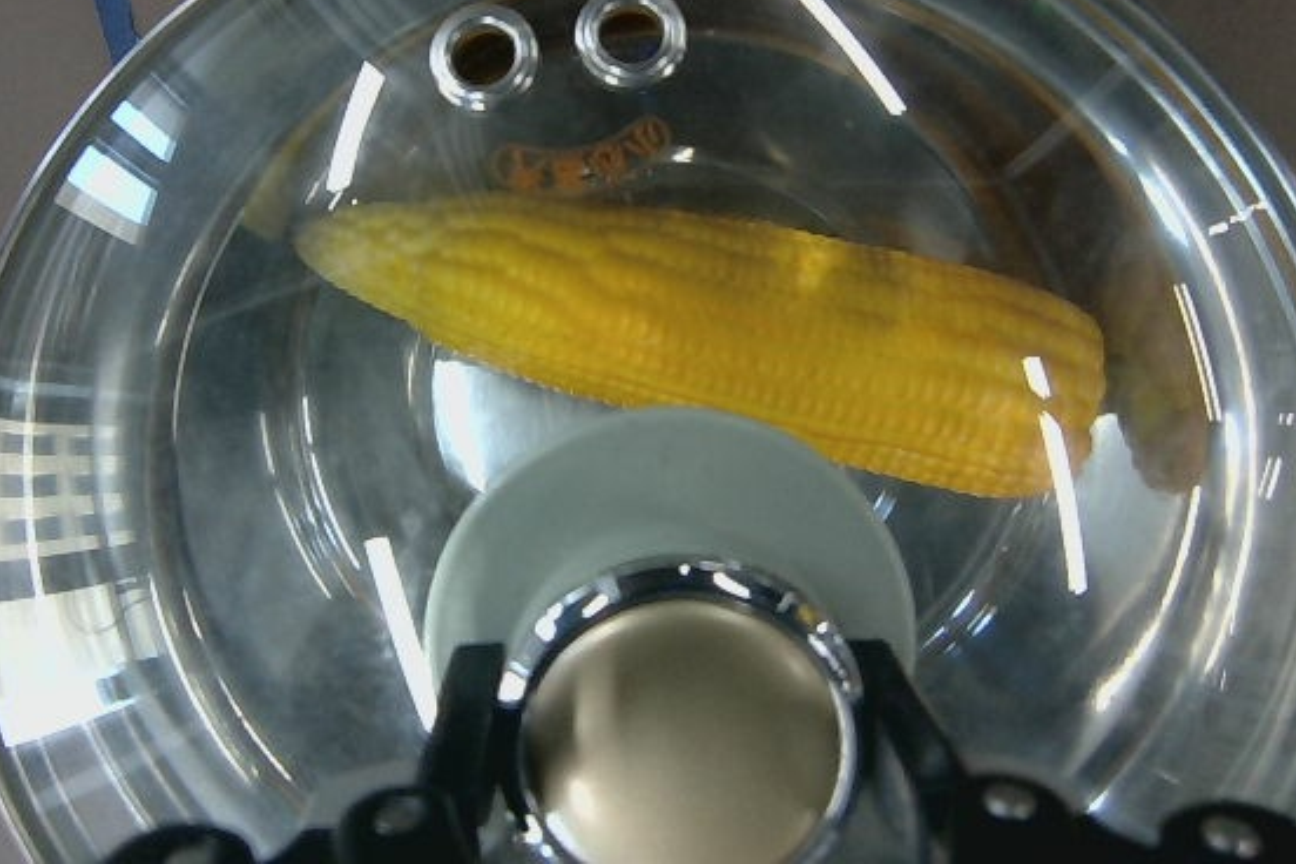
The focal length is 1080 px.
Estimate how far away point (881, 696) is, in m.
0.14
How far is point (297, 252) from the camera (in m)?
0.22
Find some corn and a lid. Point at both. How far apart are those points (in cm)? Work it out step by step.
Corn: at (919, 369), depth ≈ 22.5 cm
Lid: at (569, 135), depth ≈ 23.0 cm
Difference across the image ≈ 8.8 cm
Depth difference = 23.0 - 22.5 = 0.5 cm
Straight-line distance = sqrt(difference across the image^2 + depth difference^2) = sqrt(8.8^2 + 0.5^2) = 8.8 cm
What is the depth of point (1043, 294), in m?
0.23
